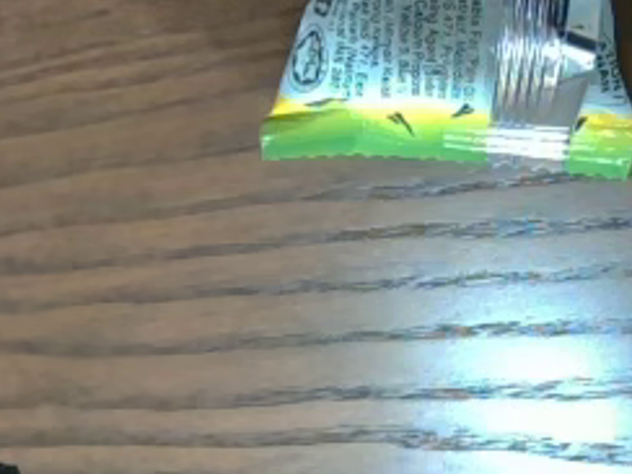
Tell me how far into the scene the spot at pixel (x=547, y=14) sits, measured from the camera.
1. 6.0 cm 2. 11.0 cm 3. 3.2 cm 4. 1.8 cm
2
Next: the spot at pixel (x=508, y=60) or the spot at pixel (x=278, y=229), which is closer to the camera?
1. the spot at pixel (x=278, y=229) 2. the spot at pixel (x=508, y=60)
2
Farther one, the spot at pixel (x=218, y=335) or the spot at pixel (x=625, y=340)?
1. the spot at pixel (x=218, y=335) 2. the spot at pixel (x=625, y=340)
1
